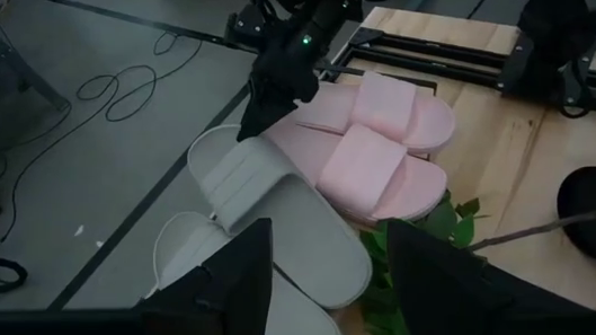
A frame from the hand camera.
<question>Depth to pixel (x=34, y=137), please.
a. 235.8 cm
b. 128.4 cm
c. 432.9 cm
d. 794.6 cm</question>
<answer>a</answer>
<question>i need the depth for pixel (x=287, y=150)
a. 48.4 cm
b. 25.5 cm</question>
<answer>a</answer>
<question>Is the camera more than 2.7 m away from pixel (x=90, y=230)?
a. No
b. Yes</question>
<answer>a</answer>
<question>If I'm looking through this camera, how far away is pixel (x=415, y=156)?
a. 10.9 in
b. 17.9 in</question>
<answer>b</answer>
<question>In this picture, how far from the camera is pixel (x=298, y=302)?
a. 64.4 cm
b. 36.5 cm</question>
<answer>b</answer>
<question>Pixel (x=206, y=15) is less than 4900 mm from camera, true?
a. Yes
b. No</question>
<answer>a</answer>
